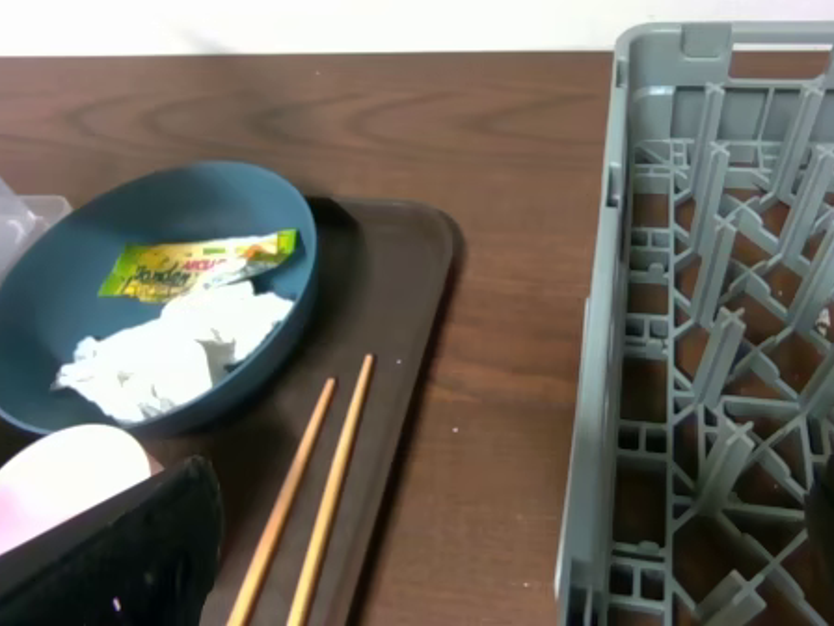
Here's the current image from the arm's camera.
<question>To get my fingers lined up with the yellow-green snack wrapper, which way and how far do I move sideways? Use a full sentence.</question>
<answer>The left/right gap between the gripper fingers and the yellow-green snack wrapper measures 22.8 cm to the left.</answer>
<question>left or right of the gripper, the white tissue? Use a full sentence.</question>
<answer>The side of the gripper that the white tissue is on is the left.</answer>
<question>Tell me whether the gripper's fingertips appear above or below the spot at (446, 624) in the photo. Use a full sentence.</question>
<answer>In the photo, the gripper's fingertips are above the spot at (446, 624).</answer>
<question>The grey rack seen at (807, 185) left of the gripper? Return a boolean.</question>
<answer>false</answer>
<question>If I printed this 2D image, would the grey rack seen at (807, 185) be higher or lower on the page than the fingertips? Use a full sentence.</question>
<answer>In the 2D image, the grey rack seen at (807, 185) appears higher than the fingertips.</answer>
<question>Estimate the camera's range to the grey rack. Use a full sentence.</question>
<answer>The camera is separated from the grey rack by 32.8 cm.</answer>
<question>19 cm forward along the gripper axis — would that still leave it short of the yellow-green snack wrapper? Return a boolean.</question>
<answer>true</answer>
